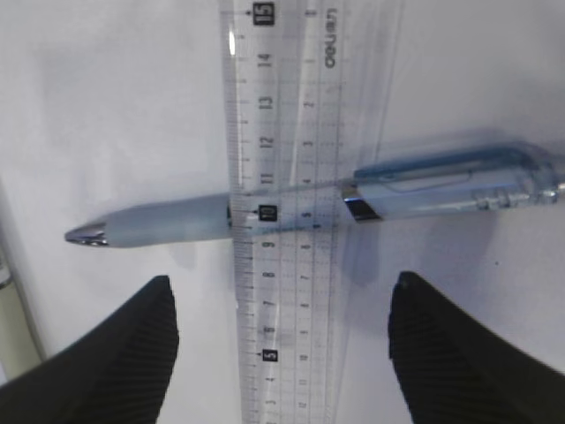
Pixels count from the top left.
Input: Looking at this photo, what's the depth of the ruler located at (283, 176)? Answer in m.
Output: Its depth is about 0.120 meters.
Input: How far off is the spot at (259, 146) from the ruler located at (283, 176)? Answer in m.
Output: Close to 0.011 meters.
Input: Where along the depth axis is the spot at (201, 216), counting from the camera? Answer in m.
Output: The spot at (201, 216) sits about 0.126 meters away.
Input: I'd like the distance from the camera to the spot at (145, 77). Answer in m.
Output: Close to 0.123 meters.
Input: Along the viewing direction, how far away is the spot at (142, 388)? Answer in m.
Output: It's roughly 0.095 meters from the lens.
Input: Depth reading at the spot at (259, 118)? Answer in m.
Output: About 0.114 meters.
